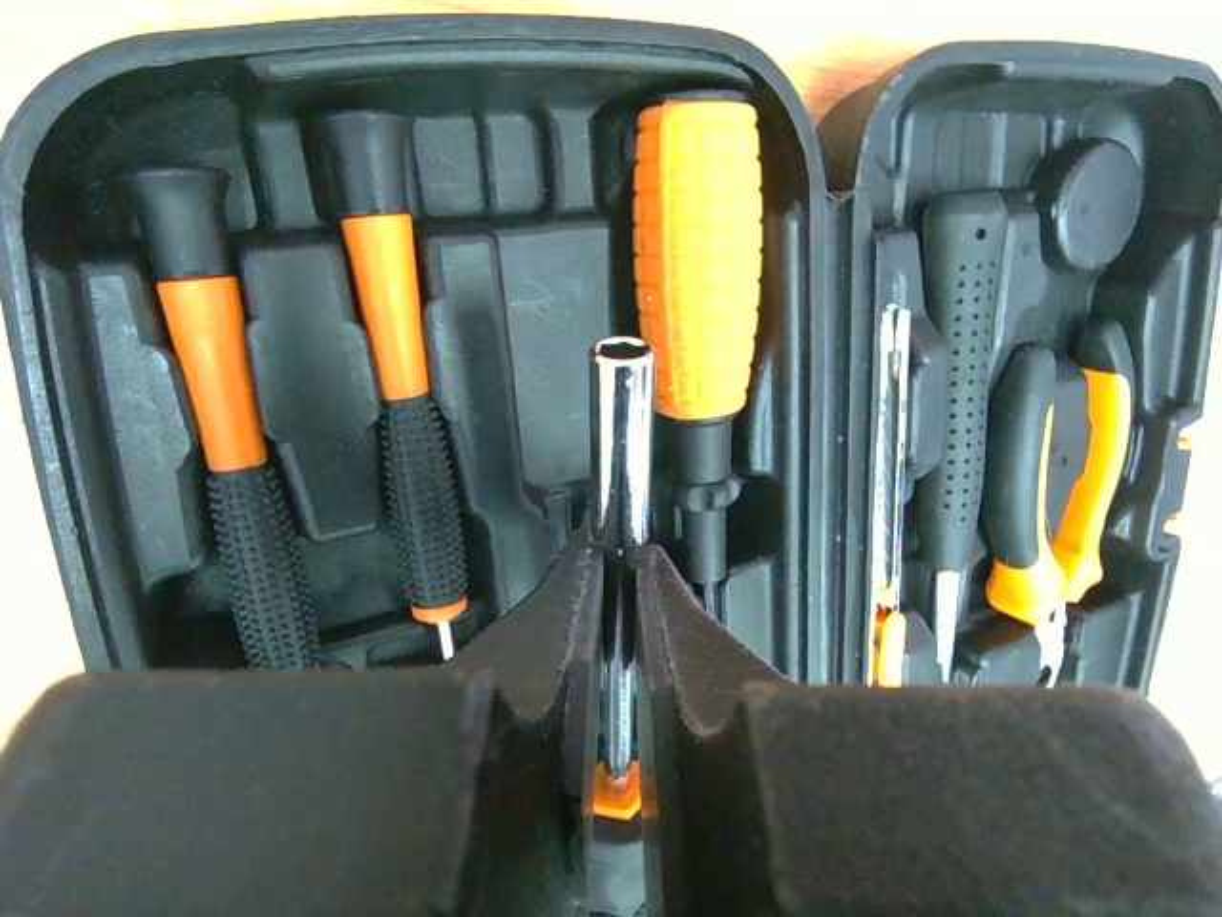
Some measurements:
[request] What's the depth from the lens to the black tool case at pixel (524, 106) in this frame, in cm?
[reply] It's 14.4 centimetres away.
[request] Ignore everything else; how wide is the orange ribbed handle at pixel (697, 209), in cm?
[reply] Roughly 2.6 centimetres.
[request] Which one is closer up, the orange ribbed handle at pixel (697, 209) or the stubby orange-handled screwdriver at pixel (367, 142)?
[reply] That would be the stubby orange-handled screwdriver.
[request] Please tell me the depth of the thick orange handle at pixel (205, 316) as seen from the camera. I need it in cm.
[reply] Looks like 11.8 centimetres.
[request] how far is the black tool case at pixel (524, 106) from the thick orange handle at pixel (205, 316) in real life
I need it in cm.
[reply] Best guess: 7.1 centimetres.
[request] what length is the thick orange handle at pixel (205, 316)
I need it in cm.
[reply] Best guess, 3.2 centimetres.
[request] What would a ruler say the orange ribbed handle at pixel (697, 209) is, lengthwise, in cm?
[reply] I'd guess 6.1 centimetres.
